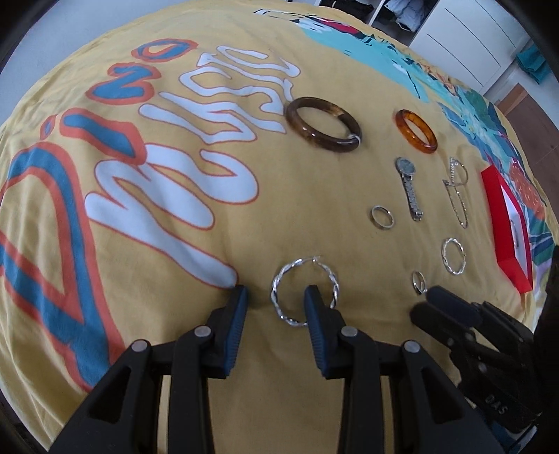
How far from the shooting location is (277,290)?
0.110m

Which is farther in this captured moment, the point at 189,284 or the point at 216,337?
the point at 189,284

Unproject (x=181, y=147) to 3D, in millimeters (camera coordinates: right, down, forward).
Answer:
(-61, -56, 120)

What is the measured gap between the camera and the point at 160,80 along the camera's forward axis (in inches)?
5.72

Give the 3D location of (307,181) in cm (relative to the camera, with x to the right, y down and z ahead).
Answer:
(2.1, -3.6, 14.1)

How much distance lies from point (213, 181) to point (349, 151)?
0.403 feet

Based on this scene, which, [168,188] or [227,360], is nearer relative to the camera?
[227,360]

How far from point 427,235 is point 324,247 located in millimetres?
116

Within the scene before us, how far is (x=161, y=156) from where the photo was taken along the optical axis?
113 millimetres

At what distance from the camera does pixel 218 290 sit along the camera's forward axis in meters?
0.102

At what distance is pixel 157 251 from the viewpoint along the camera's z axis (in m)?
0.095

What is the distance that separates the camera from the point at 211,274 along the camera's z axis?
10.3cm

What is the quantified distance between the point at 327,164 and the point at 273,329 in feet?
0.402

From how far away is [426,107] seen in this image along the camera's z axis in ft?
0.919

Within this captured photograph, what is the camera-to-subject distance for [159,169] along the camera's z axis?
0.110 m

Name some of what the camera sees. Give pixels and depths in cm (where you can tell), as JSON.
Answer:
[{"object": "plain ring", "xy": [383, 217]}, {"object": "chain", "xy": [454, 191]}, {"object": "dark brown bangle", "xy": [323, 124]}, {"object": "red box", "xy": [507, 224]}, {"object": "watch", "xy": [409, 187], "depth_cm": 17.9}, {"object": "twisted silver hoop", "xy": [305, 292]}]

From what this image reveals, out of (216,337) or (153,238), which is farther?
(153,238)

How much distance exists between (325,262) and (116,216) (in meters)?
0.122
